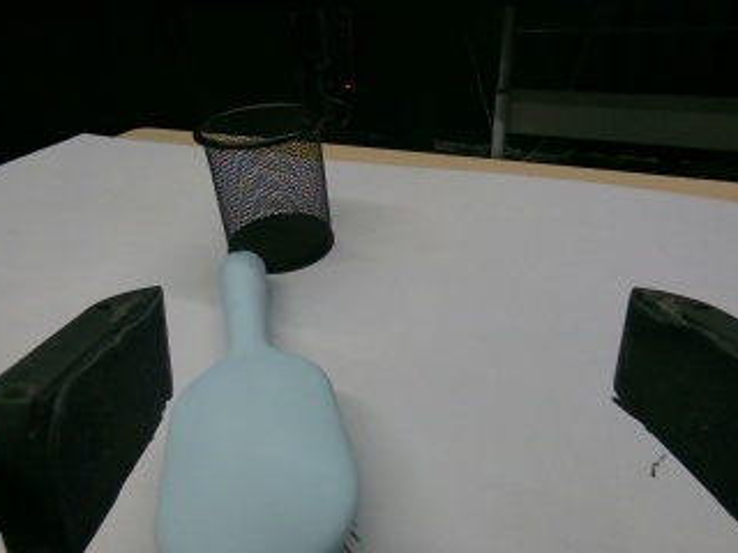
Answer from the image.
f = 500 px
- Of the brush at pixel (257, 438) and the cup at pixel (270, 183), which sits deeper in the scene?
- The cup
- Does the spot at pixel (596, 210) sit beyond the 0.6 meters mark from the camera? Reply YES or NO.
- NO
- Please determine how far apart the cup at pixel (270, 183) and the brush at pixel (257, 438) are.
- 0.18 meters
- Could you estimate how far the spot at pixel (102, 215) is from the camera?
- 0.46 meters
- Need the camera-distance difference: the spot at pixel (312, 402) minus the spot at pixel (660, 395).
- 0.13 meters
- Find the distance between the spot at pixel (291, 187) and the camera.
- 0.33 meters
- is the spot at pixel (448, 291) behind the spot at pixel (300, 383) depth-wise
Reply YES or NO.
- YES
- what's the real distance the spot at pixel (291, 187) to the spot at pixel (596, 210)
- 0.25 meters
